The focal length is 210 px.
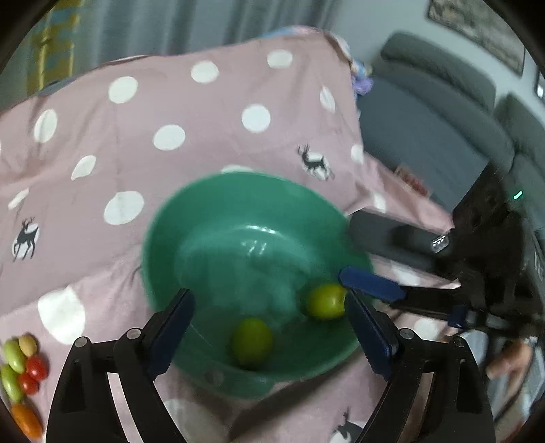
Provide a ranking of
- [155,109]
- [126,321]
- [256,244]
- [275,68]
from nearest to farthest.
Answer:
[126,321] < [256,244] < [155,109] < [275,68]

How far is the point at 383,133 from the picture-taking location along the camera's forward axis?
1.647ft

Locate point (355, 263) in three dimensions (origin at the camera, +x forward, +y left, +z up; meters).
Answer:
(0.205, -0.088, -0.033)

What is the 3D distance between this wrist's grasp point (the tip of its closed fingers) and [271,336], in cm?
6.5

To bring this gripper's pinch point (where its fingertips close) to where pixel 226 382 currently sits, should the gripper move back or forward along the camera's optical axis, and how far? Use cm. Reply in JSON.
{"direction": "back", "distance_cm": 2.9}

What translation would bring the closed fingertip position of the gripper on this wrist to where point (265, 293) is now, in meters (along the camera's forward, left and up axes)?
(0.087, 0.006, -0.031)

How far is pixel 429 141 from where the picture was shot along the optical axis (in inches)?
18.06

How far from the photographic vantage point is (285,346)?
172mm

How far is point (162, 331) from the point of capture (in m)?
0.074

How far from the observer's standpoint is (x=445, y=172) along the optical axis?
43.2 cm

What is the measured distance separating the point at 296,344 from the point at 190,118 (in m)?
0.445

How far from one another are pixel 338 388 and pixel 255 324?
10.5 centimetres

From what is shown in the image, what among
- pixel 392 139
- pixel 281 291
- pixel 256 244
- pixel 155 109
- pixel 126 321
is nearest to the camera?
pixel 126 321

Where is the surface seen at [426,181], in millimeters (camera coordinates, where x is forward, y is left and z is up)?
(440, -419, 134)

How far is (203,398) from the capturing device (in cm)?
12.3

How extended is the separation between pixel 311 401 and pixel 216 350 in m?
0.096

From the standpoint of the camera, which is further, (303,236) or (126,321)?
(303,236)

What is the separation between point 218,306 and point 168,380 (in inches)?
3.50

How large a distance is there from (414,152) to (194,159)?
1.860 ft

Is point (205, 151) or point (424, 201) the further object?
point (424, 201)

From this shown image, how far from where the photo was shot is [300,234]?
10.24 inches

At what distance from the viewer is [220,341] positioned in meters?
0.161

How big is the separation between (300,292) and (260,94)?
432 mm

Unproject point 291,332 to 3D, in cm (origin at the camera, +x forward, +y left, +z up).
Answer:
(18.8, -2.0, -9.8)

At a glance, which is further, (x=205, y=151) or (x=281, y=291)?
(x=205, y=151)

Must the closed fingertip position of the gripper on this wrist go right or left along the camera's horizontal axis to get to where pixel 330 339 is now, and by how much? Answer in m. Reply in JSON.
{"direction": "right", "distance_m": 0.050}

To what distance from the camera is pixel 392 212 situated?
1.477 ft
